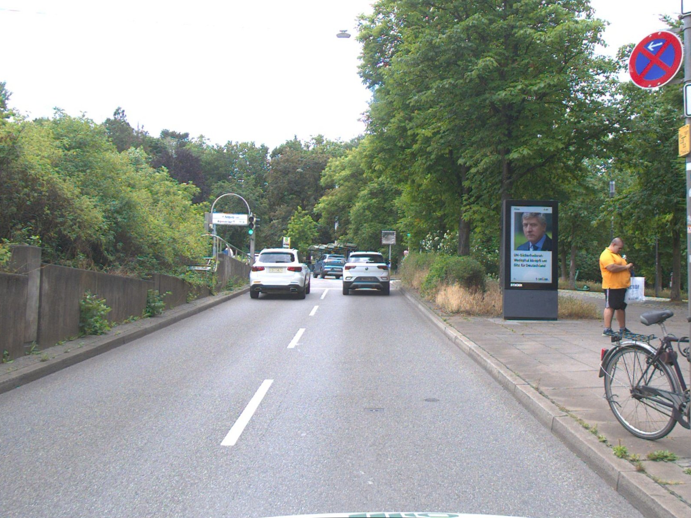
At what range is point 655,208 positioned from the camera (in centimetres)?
2290

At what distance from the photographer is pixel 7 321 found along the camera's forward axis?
885cm

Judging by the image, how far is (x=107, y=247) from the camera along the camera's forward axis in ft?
44.9

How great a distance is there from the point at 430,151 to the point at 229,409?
15765 millimetres

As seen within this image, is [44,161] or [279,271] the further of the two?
[279,271]

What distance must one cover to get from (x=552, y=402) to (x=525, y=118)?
1413 centimetres

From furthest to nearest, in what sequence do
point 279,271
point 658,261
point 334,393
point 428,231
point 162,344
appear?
point 658,261
point 428,231
point 279,271
point 162,344
point 334,393

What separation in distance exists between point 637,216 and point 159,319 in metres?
18.0

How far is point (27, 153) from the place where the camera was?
12352 millimetres

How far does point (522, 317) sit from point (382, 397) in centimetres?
854

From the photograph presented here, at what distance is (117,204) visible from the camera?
1406cm

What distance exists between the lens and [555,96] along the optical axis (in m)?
16.1

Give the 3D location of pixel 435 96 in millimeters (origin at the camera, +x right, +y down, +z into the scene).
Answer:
(2139, -3697, 16547)

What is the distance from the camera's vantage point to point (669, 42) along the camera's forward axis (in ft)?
16.5

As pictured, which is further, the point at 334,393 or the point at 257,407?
the point at 334,393

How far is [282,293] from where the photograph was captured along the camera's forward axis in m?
22.8

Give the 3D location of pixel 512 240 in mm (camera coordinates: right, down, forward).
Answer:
(3762, -402, 15606)

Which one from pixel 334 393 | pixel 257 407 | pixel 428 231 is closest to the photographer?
pixel 257 407

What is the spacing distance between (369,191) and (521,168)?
36.8m

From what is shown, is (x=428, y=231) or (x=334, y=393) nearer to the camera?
(x=334, y=393)

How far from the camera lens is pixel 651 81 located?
509cm

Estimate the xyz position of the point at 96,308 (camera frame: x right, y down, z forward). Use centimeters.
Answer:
(-405, 77, 1150)

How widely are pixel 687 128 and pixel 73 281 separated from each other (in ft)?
30.8
